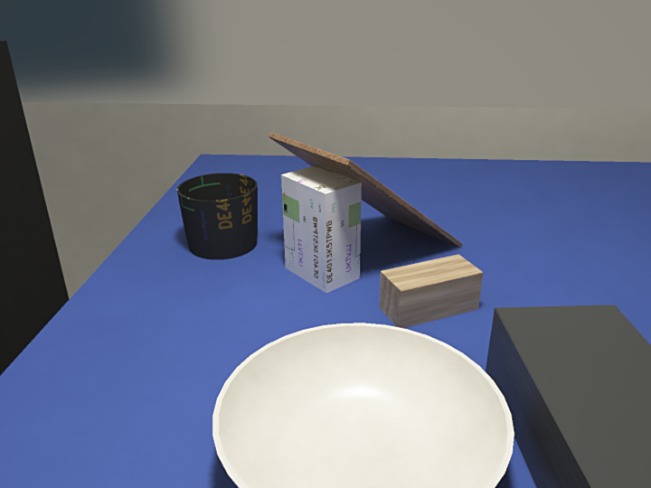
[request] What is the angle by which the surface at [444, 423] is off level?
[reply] roughly 35 deg
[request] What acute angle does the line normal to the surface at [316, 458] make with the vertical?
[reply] roughly 0 deg
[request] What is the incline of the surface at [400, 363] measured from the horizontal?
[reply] roughly 48 deg
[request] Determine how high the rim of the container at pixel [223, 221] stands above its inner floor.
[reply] roughly 2.3 inches
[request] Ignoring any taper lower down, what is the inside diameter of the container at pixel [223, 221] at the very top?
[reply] roughly 2.8 inches
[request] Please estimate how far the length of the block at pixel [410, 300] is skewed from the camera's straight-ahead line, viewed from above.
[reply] roughly 68 deg
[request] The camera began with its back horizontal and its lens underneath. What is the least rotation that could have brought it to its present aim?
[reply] roughly 64 deg
